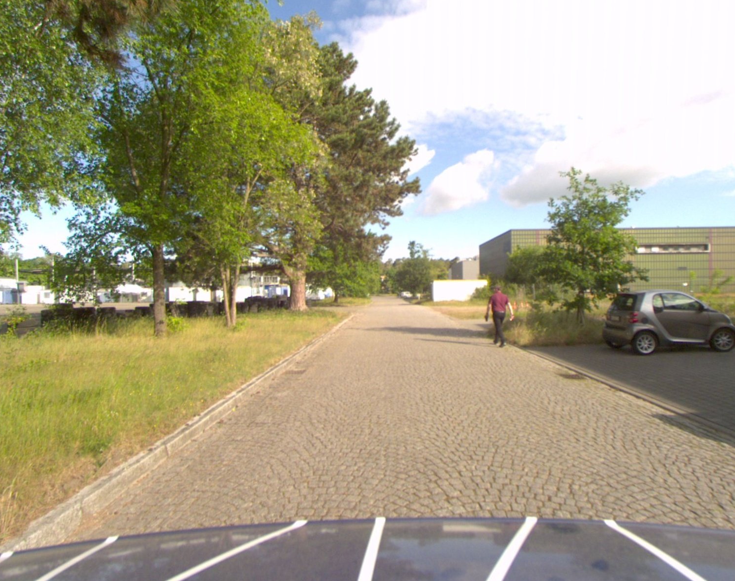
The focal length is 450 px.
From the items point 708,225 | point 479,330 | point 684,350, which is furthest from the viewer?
point 708,225

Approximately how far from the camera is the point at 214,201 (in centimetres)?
1299

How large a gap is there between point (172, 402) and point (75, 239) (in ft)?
34.2

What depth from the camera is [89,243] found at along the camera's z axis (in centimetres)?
1296

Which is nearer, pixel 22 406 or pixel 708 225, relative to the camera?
pixel 22 406

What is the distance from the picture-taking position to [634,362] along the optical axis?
1028cm

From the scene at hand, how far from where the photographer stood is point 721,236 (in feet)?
208

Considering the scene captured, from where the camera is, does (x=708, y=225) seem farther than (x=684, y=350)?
Yes

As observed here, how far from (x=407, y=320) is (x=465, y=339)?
9063 millimetres

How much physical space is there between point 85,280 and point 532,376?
13.3 meters

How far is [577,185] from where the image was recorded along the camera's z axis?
556 inches

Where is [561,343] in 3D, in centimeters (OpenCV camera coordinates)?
(571, 154, 1283)

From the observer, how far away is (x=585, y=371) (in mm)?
9374

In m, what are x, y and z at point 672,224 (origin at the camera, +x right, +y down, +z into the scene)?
(44.59, -9.54, 63.71)

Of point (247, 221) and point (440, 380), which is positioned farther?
point (247, 221)

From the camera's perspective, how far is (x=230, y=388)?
7.22 meters

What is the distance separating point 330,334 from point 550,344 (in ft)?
26.7

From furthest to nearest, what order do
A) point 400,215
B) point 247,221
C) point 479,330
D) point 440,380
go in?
1. point 400,215
2. point 479,330
3. point 247,221
4. point 440,380

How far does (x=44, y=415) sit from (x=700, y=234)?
79000 mm

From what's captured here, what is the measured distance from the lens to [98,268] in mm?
13218

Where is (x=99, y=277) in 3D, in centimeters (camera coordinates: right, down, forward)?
(-804, -40, 1378)

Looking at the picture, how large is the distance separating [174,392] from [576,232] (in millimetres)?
12617

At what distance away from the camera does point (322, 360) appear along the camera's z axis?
11.6 m
